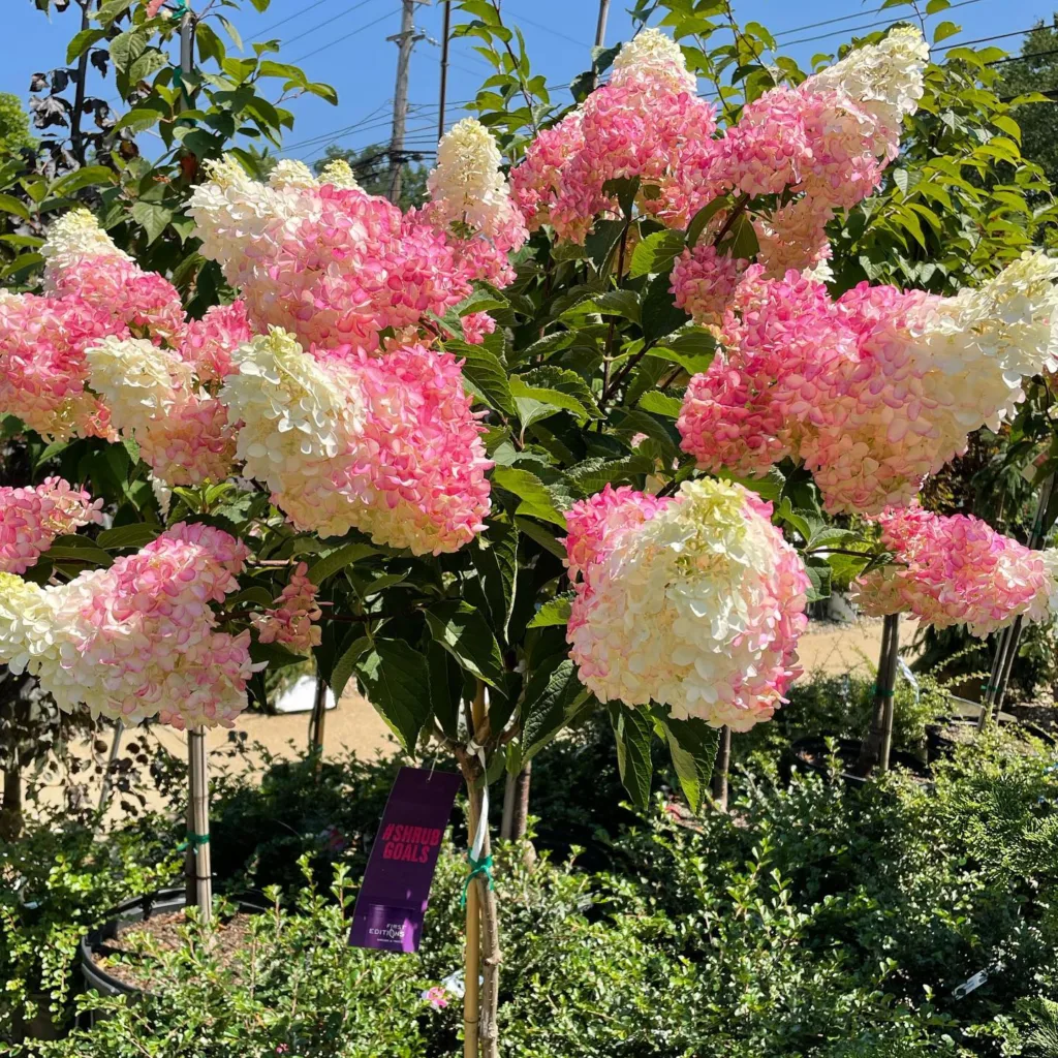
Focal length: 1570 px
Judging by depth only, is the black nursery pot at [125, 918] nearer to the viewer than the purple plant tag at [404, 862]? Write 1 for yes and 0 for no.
0

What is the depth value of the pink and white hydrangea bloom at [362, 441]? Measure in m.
1.119 meters.

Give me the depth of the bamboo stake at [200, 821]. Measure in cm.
221.8 centimeters.

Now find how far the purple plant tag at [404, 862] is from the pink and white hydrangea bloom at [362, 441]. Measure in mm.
639 millimeters.

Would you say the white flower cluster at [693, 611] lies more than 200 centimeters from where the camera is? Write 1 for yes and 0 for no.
0

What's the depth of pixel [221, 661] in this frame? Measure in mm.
1187 millimeters.

